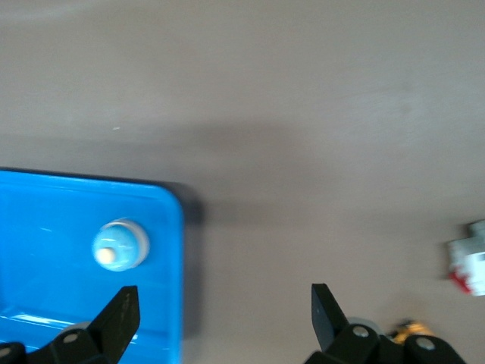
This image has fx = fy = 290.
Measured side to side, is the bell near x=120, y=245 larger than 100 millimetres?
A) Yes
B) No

B)

